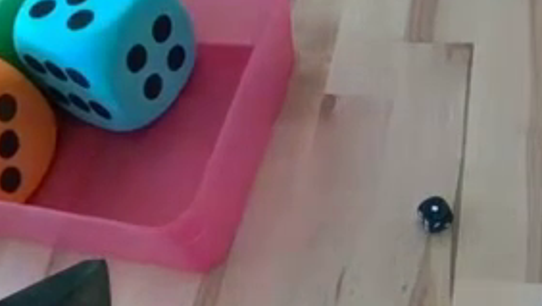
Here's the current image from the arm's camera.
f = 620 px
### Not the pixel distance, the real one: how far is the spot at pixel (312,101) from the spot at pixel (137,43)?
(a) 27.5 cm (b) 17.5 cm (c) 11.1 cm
(c) 11.1 cm

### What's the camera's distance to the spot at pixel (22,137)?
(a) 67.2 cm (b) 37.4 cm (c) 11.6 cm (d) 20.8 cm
(b) 37.4 cm

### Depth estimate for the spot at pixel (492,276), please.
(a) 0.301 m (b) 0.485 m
(a) 0.301 m

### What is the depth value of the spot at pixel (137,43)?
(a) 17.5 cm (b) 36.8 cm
(b) 36.8 cm

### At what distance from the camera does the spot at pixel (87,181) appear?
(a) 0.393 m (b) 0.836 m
(a) 0.393 m

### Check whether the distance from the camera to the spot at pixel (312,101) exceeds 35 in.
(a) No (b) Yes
(a) No

